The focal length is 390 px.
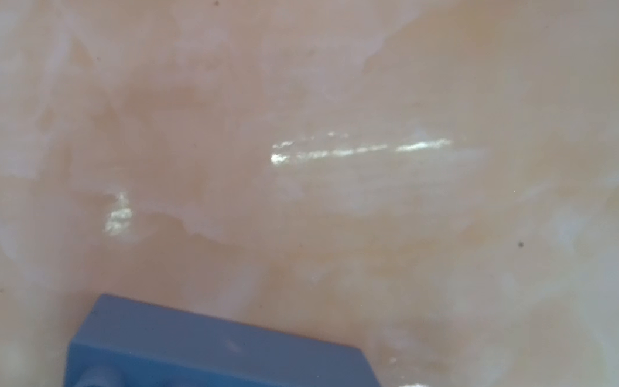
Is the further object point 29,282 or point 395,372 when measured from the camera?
point 395,372

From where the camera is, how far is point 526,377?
0.110 m

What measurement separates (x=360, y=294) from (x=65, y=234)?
0.069 metres

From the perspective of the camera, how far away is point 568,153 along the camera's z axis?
0.103 metres

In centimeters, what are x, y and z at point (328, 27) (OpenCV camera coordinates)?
(0.3, -3.2, 8.6)

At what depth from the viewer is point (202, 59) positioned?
0.266 feet

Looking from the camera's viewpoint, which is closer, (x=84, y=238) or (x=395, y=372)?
(x=84, y=238)

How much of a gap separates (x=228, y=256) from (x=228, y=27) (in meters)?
0.046

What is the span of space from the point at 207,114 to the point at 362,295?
52mm

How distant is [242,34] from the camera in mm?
82

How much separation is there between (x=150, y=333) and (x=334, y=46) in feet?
0.219

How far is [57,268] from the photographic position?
80 mm

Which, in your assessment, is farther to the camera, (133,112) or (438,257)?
(438,257)

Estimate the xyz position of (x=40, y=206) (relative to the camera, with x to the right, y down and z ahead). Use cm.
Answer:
(-6.0, 0.2, 7.7)

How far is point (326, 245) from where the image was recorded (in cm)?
9.3

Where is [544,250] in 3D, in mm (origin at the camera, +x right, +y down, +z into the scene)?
(51, 12, 105)

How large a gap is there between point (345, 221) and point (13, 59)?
0.261ft

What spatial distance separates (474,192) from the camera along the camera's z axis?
0.099 metres

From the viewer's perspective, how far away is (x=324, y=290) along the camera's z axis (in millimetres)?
94

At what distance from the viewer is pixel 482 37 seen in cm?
9.4

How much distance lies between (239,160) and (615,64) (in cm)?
8.1
